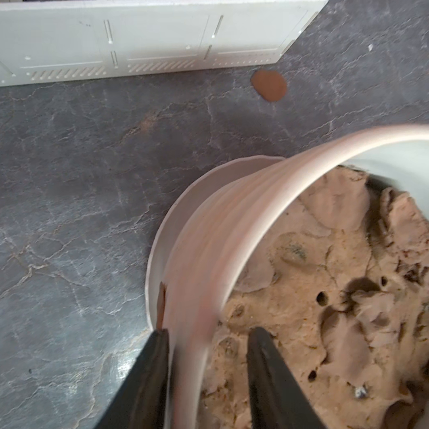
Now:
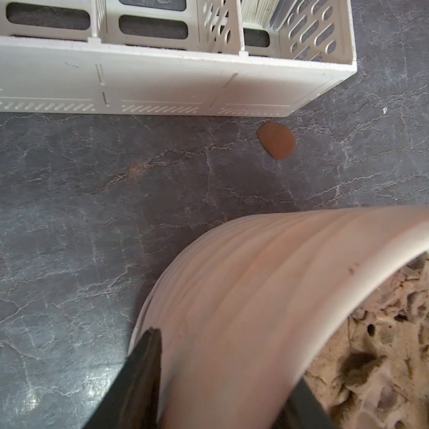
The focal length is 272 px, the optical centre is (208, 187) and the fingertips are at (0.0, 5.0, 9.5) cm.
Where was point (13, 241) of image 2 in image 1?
[52, 191]
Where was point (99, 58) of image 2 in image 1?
[106, 13]
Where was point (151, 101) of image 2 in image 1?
[153, 58]
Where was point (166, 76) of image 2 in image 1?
[162, 27]
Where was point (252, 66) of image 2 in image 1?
[234, 6]
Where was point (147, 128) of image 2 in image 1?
[152, 86]
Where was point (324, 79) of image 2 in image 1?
[300, 13]
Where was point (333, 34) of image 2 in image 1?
out of view
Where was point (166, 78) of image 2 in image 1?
[163, 29]
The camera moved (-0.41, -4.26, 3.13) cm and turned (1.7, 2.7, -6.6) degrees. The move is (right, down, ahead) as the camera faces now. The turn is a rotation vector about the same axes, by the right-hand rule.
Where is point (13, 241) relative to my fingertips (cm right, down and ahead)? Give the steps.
In image 1: (52, 191)
Lens distortion: small
Without the rotation = (52, 191) rotated by (-1.7, -2.7, 6.6) degrees = (35, 180)
Shift in y = 180 − 241 = -61 px
Pixels from centre = 180 − 187 = -7 px
Depth = (focal length × move down − pixels from centre × move ahead) / shift = (272 × (-4.26) − (-7) × 3.13) / (-61) = (-1158.72 − (-21.91)) / (-61) = -1136.81 / (-61) = 18.6 cm
Right of the camera ≈ -13.4 cm
Down from the camera ≈ 3.5 cm
Offset = (right, down, depth) − fingertips = (-13.4, 3.5, 18.6) − (0.0, 5.0, 9.5) = (-13.4, -1.5, 9.1) cm
Between the fingers? no
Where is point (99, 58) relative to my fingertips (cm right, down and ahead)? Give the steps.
In image 1: (106, 13)
Lens distortion: small, but non-square pixels can throw off triangulation
Estimated depth ≈ 14.1 cm
Right of the camera ≈ -5.6 cm
Down from the camera ≈ -6.3 cm
Offset = (right, down, depth) − fingertips = (-5.6, -6.3, 14.1) − (0.0, 5.0, 9.5) = (-5.6, -11.3, 4.6) cm
Between the fingers? no
